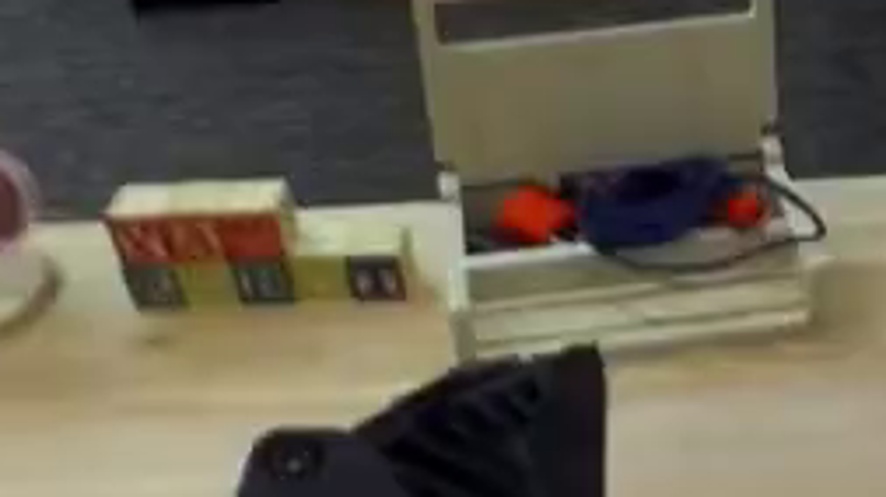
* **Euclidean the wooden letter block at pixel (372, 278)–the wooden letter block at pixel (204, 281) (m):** 0.09
